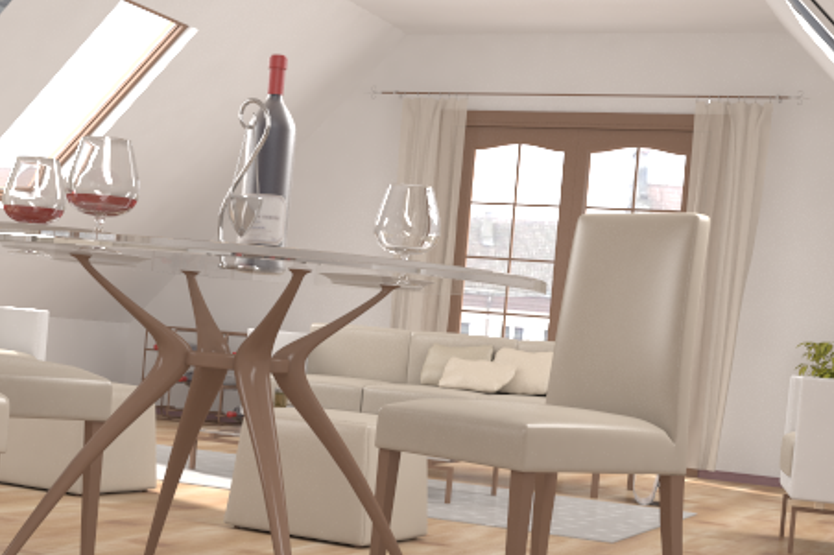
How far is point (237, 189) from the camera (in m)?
3.230
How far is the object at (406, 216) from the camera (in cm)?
335.0
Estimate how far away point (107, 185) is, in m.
2.902
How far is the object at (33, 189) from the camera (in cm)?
346.0
